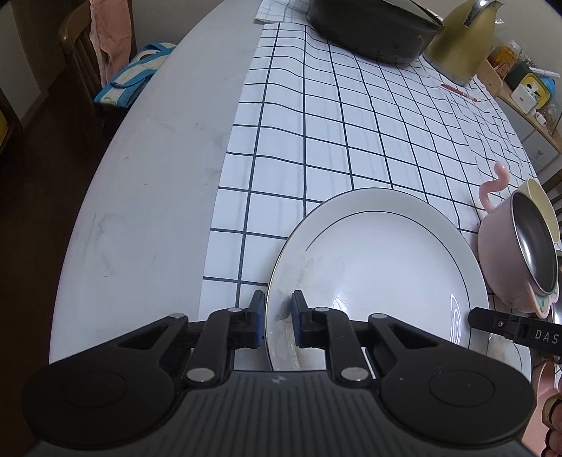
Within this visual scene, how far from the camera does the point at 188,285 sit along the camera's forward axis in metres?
0.175

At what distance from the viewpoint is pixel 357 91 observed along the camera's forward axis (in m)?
0.308

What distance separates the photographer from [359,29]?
31.3cm

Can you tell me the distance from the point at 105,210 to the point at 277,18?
1.445 ft

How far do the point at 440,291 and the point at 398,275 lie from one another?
0.157 feet

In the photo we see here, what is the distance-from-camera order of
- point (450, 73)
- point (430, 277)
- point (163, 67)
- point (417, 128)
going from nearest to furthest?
point (430, 277) → point (163, 67) → point (417, 128) → point (450, 73)

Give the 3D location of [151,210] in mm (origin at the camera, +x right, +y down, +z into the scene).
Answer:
(-100, -19, 192)

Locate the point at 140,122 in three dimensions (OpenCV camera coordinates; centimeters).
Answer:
(-14.1, -11.6, 22.6)

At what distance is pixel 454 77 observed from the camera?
429 millimetres

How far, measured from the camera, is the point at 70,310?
0.147m

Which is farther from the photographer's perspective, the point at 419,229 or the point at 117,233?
the point at 419,229

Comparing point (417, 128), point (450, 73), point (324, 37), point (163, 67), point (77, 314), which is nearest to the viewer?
point (77, 314)

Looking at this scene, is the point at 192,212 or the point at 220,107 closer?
the point at 192,212

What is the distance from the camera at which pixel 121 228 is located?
18.1 centimetres

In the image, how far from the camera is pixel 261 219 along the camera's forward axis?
0.673 ft

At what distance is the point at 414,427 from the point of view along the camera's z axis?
3.7 cm

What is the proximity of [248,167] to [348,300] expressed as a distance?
0.137 metres

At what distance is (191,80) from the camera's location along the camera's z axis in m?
0.263

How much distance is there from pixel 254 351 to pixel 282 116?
22.2 cm

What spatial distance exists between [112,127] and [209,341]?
2.620 ft

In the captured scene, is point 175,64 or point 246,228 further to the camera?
point 175,64

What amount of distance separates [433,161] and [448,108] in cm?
18.2

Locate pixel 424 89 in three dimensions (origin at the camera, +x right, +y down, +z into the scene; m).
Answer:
(0.266, -0.262, 0.366)
